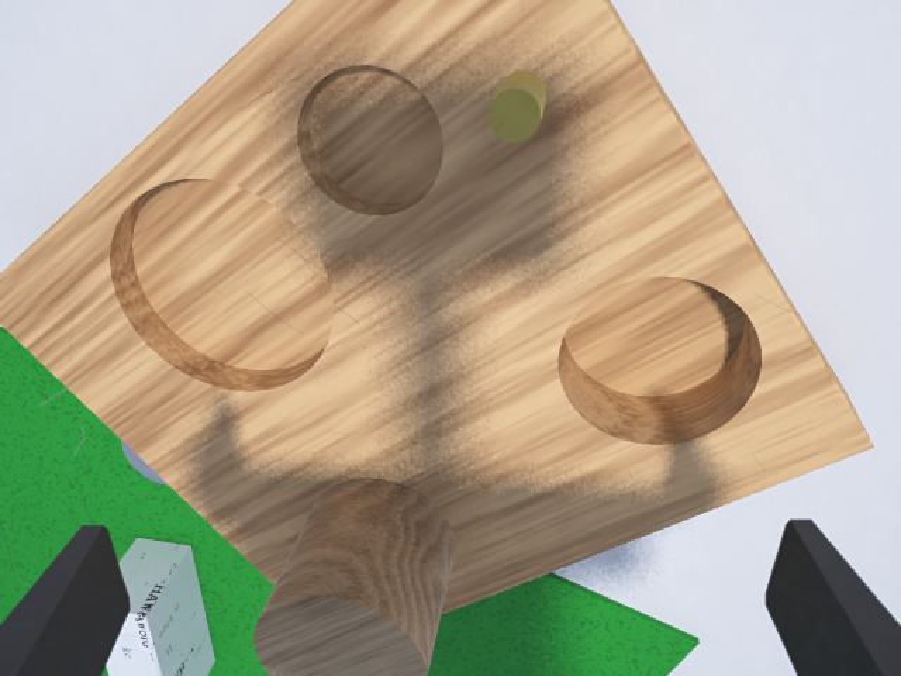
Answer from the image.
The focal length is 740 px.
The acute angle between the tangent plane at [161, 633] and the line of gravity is 0 deg.
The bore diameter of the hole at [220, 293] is 5 cm.
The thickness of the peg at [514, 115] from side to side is 1 cm.
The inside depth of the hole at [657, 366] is 2 cm.
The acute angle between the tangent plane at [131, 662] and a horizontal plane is 0 deg.
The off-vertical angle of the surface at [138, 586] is 0 deg.
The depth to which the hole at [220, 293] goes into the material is 1 cm.
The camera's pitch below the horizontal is 59 deg.
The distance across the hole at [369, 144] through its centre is 3 cm.
